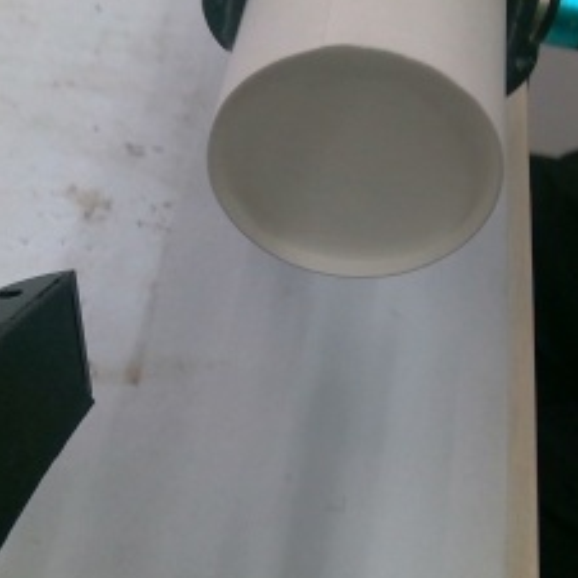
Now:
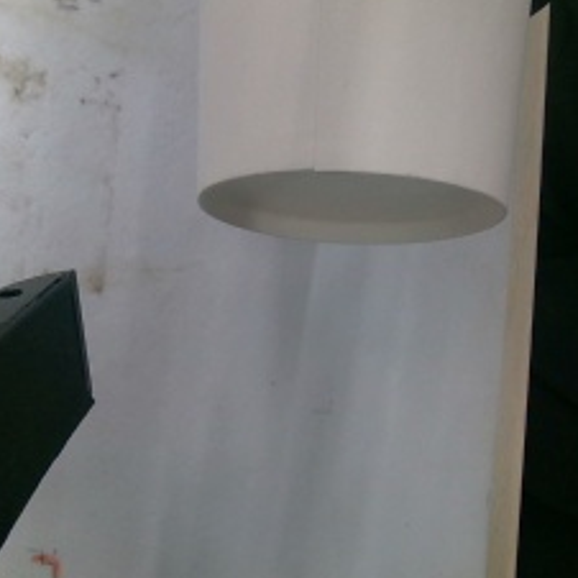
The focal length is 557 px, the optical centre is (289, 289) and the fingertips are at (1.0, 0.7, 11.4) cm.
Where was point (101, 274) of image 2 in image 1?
[138, 367]
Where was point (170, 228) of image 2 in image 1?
[203, 329]
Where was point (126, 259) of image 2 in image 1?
[162, 355]
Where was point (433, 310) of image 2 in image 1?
[441, 415]
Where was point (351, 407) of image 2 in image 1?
[364, 504]
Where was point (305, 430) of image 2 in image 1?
[319, 525]
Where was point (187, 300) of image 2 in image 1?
[215, 394]
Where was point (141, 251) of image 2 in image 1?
[177, 349]
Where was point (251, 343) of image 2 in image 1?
[271, 437]
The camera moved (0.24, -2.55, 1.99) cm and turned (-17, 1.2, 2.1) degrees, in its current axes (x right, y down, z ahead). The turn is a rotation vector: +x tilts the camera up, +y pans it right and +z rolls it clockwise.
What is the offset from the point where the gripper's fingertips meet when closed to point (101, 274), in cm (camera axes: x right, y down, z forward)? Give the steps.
Same point in image 1: (138, 367)
Lens distortion: small
With the camera's turn undone = (138, 367) rotated by (17, -1.2, -2.1) degrees = (125, 206)
Shift in y = 206 - 274 = -68 px
Pixels from centre = 206 - 289 = -83 px
Depth = (focal length · move down - pixels from centre · move ahead) / shift = (557 · (-2.55) - (-83) · 1.99) / (-68) = (-1420.35 - (-165.17)) / (-68) = -1255.18 / (-68) = 18.5 cm
Right of the camera = (x - centre x) · depth / focal length = (101 - 289) · 18.5 / 557 = -6.2 cm
Down from the camera = (y - centre y) · depth / focal length = (274 - 289) · 18.5 / 557 = -0.5 cm
From the fingertips = (right, down, depth) - fingertips = (-6.2, -0.5, 18.5) - (1.0, 0.7, 11.4) = (-7.2, -1.2, 7.1) cm
Between the fingers? no
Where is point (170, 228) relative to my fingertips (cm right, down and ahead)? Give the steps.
Same point in image 1: (203, 329)
Lens distortion: small
With the camera's turn undone = (203, 329) rotated by (17, -1.2, -2.1) degrees = (187, 165)
Shift in y = 165 - 228 = -63 px
Pixels from centre = 165 - 289 = -124 px
Depth = (focal length · move down - pixels from centre · move ahead) / shift = (557 · (-2.55) - (-124) · 1.99) / (-63) = (-1420.35 - (-246.76)) / (-63) = -1173.59 / (-63) = 18.6 cm
Right of the camera = (x - centre x) · depth / focal length = (170 - 289) · 18.6 / 557 = -4.0 cm
Down from the camera = (y - centre y) · depth / focal length = (228 - 289) · 18.6 / 557 = -2.0 cm
From the fingertips = (right, down, depth) - fingertips = (-4.0, -2.0, 18.6) - (1.0, 0.7, 11.4) = (-5.0, -2.7, 7.2) cm
Between the fingers? no
